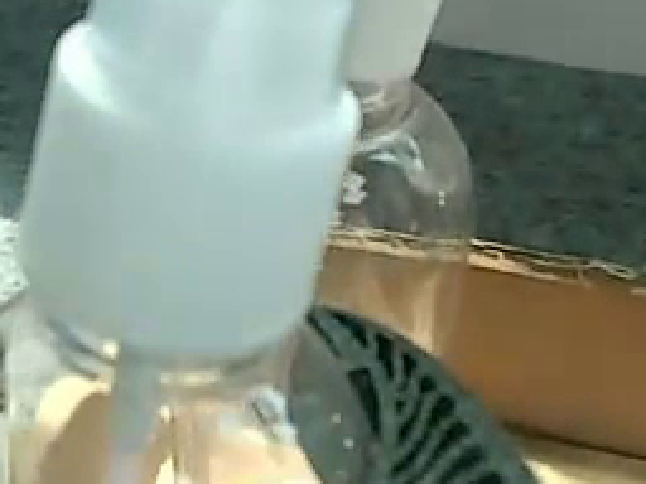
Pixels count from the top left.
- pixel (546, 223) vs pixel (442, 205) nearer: Pixel (442, 205)
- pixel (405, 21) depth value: 5.1 inches
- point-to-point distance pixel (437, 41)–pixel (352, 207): 8.2 inches
